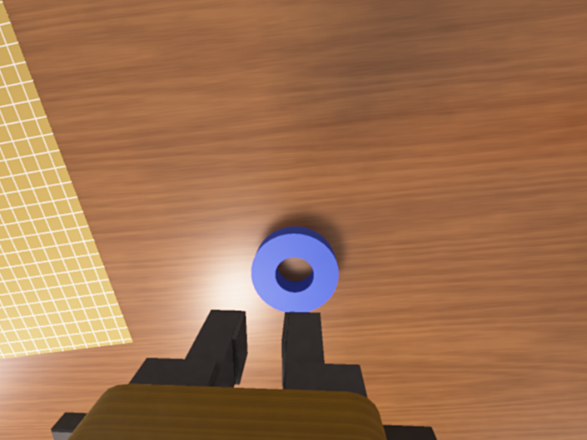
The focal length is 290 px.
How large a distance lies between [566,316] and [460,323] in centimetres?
9.2

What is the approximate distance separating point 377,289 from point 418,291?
0.036 metres

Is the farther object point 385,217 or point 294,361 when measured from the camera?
point 385,217

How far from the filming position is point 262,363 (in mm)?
287

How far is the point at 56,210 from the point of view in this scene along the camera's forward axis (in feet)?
0.820

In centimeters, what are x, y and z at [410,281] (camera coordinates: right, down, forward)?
(10.3, 5.4, 25.6)

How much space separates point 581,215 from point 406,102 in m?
0.171

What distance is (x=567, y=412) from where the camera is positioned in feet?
0.947

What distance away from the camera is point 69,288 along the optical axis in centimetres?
27.1

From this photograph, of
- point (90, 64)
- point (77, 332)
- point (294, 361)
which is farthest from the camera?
point (77, 332)

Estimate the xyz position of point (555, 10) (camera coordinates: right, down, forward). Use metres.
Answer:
(0.177, -0.141, 0.195)

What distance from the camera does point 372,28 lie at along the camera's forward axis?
20.3 centimetres

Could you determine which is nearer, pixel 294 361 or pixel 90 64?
pixel 294 361

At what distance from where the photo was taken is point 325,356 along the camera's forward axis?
0.923 feet

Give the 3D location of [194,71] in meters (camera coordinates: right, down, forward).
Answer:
(-0.073, -0.110, 0.215)

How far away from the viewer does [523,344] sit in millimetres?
269

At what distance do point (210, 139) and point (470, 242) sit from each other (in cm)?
23.0

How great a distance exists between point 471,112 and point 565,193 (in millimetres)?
103

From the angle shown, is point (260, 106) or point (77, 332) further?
point (77, 332)

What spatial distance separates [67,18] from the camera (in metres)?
0.209

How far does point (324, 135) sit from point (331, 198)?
0.050 m

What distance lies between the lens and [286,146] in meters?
0.228

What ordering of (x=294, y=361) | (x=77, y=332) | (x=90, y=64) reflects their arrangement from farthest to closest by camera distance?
(x=77, y=332) → (x=90, y=64) → (x=294, y=361)
